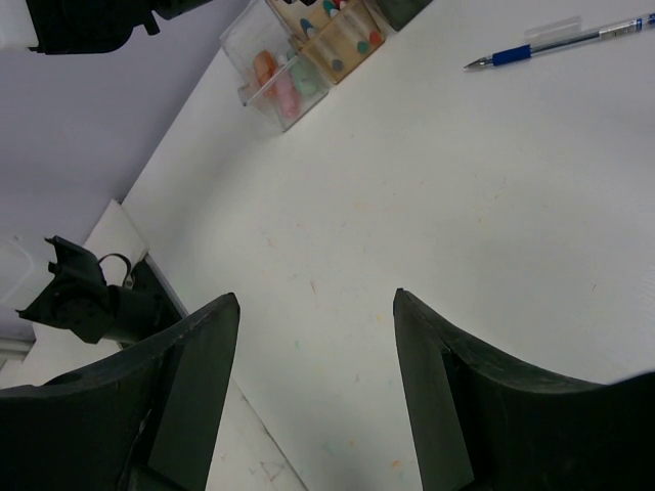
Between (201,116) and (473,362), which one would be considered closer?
(473,362)

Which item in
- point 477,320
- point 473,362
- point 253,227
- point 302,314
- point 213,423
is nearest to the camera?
point 473,362

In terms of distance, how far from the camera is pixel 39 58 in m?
0.55

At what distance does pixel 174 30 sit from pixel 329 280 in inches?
20.08

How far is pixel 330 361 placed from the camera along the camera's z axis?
343mm

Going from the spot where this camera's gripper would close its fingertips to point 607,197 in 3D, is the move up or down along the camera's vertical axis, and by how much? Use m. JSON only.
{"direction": "up", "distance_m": 0.052}

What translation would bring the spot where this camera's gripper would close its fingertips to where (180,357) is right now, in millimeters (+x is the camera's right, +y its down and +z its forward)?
(-29, 6, -57)

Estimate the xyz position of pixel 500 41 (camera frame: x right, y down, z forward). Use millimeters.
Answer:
(149, -180, 348)

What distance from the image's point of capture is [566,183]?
0.28m

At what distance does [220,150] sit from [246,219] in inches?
5.42

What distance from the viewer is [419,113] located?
375 millimetres

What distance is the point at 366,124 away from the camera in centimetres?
40.9

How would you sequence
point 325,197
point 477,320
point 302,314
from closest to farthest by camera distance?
point 477,320 < point 302,314 < point 325,197

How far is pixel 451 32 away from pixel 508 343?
0.29 m

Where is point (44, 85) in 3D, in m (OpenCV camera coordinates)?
(-0.401, -0.229, 0.562)

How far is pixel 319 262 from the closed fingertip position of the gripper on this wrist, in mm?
236

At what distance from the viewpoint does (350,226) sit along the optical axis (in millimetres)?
378

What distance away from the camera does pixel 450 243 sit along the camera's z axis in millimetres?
314

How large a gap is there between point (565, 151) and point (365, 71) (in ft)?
0.77

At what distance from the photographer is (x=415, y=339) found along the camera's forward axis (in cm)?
11.3

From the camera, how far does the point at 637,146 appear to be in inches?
10.27

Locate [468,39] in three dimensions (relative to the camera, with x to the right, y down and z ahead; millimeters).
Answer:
(128, -193, 370)

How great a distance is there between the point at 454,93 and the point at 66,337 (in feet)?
2.15

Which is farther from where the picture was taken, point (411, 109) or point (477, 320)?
point (411, 109)

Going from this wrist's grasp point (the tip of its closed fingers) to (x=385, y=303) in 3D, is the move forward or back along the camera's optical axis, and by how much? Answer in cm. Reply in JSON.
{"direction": "forward", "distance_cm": 18.1}

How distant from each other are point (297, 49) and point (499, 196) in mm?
253

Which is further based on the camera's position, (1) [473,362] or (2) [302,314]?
(2) [302,314]
